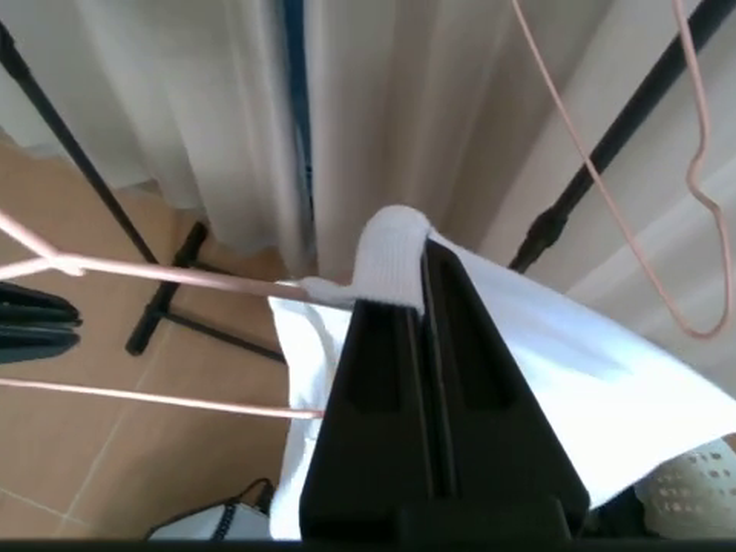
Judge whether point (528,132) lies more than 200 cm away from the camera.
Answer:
no
